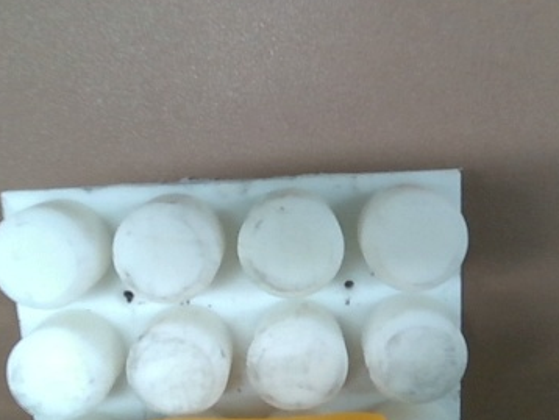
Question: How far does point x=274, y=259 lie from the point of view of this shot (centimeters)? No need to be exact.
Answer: 16 cm.

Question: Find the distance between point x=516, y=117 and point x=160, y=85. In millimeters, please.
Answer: 102 mm.

